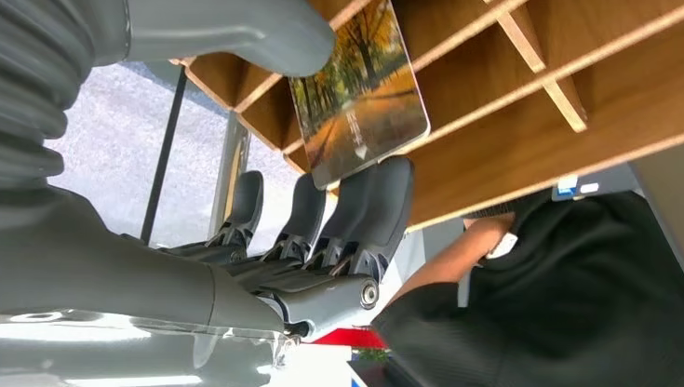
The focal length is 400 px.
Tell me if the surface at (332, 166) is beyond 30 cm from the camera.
No
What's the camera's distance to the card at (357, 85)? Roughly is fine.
Its depth is about 13 cm.
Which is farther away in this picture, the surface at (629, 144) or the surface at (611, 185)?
The surface at (611, 185), I'd say.
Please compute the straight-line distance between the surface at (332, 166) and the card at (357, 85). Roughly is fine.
3 cm or so.
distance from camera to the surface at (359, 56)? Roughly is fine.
About 13 cm from the camera.
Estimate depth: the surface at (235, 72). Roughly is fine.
The surface at (235, 72) sits about 16 cm away.
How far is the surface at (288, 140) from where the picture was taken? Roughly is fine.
About 17 cm.
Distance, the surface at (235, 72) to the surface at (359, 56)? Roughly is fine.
Somewhere around 5 cm.
